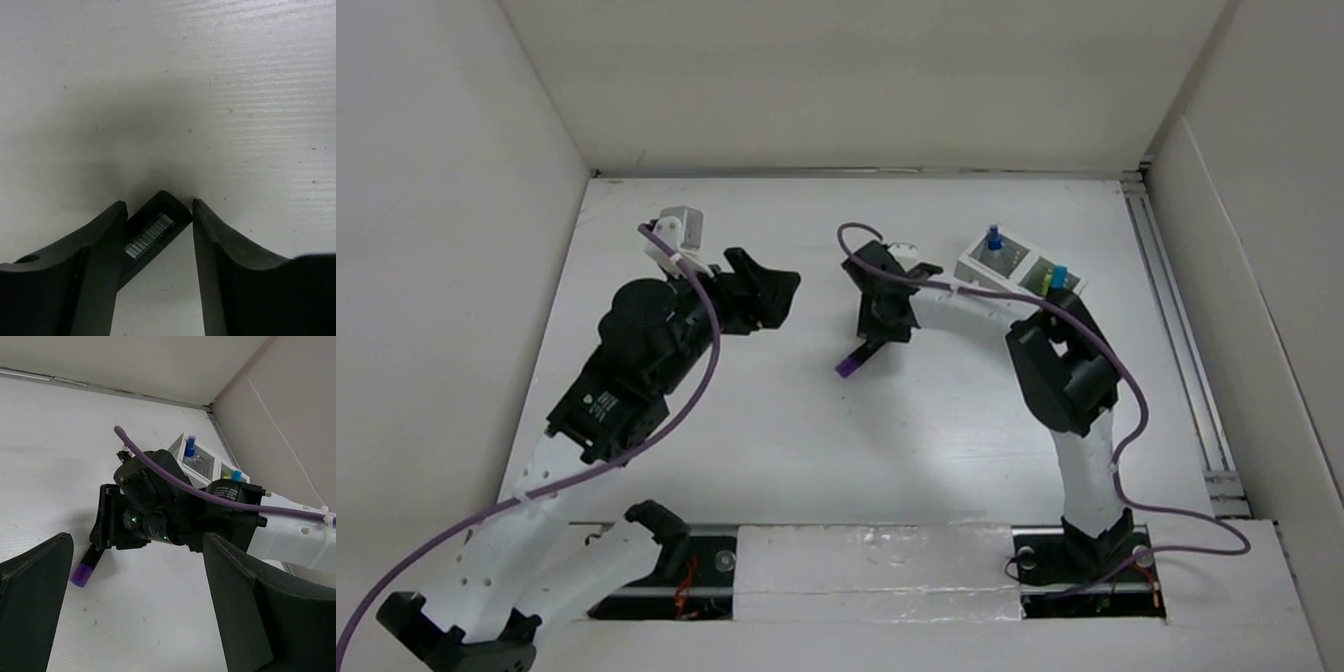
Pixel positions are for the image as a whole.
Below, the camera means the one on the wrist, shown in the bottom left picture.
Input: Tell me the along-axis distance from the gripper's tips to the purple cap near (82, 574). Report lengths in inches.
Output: 4.5
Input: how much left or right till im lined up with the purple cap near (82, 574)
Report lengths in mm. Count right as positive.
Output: -98
